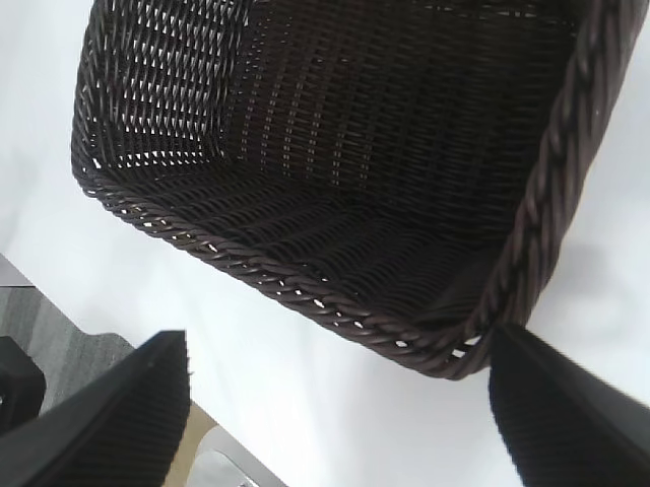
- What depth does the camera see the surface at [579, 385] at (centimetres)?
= 8.9
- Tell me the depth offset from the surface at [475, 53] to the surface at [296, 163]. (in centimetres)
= 5.1
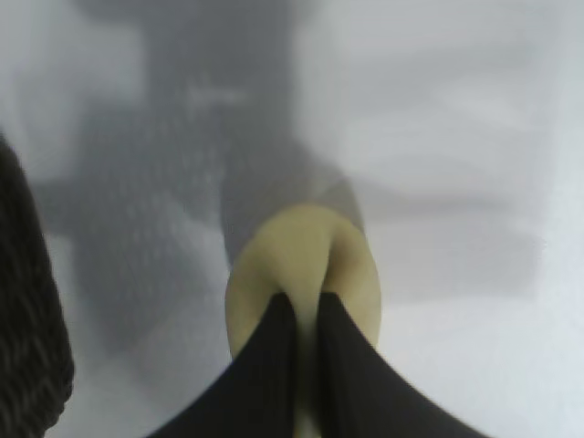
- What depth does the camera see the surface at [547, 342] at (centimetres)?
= 15.9
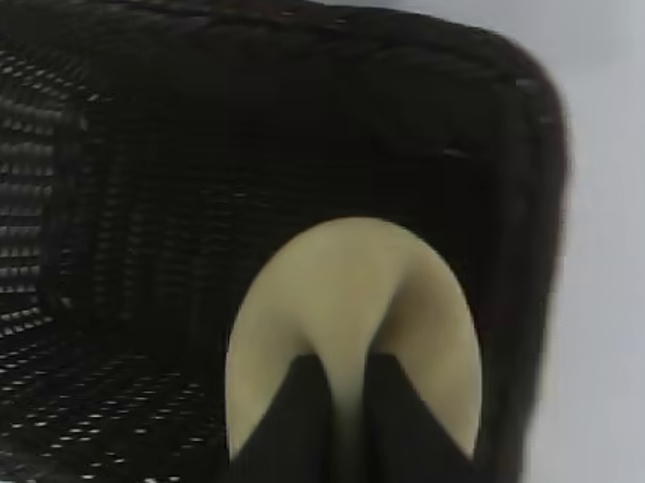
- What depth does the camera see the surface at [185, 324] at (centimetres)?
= 37.2
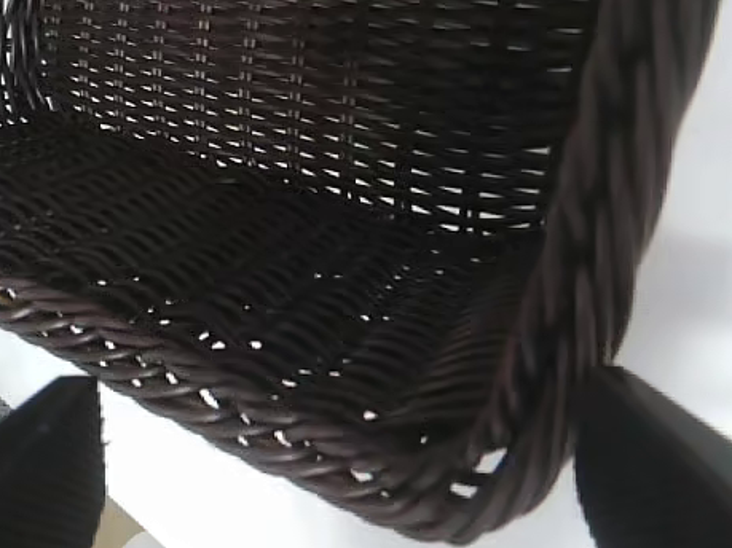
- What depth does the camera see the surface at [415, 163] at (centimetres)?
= 29.1
